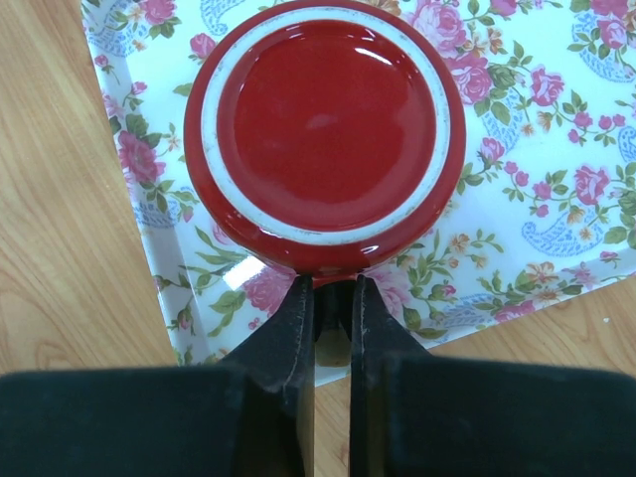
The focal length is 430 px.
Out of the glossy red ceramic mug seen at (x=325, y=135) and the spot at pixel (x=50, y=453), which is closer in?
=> spot at pixel (x=50, y=453)
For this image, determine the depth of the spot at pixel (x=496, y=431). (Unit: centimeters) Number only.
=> 3.1
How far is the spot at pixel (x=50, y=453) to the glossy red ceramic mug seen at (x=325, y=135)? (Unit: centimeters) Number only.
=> 10.2
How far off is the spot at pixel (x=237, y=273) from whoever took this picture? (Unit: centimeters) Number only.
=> 19.9
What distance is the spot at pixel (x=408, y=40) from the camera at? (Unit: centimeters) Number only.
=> 12.1
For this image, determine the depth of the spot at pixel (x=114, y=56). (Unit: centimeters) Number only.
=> 20.5
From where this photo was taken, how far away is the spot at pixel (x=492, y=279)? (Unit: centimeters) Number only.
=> 19.9
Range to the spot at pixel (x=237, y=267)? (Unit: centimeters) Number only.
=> 20.0
